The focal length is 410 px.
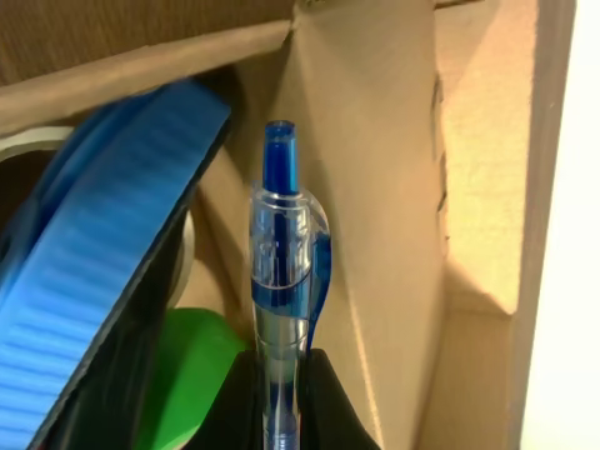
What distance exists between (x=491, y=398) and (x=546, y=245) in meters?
0.27

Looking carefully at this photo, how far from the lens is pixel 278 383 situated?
3.39 inches

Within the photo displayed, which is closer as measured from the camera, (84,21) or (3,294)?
(3,294)

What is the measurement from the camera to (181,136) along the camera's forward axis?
0.314 feet

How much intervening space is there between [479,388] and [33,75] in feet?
0.81

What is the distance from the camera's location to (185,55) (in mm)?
70

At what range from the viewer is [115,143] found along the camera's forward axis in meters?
0.09

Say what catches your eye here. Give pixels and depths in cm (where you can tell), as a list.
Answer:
- clear blue pen (288, 251)
- flat blue ribbed case (74, 288): 9.1 cm

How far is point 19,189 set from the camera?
132 millimetres

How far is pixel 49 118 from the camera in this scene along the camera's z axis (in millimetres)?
60

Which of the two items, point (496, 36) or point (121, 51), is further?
point (496, 36)

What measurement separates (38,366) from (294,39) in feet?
0.30

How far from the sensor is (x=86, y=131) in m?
0.09

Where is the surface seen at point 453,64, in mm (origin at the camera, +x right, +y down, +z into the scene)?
(72, -75, 192)

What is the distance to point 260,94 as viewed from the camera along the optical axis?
0.10 metres

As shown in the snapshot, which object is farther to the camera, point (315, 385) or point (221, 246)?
point (221, 246)

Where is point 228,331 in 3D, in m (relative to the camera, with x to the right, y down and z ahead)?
(-0.028, 0.042, 0.157)

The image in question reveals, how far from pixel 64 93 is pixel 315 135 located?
0.172 feet
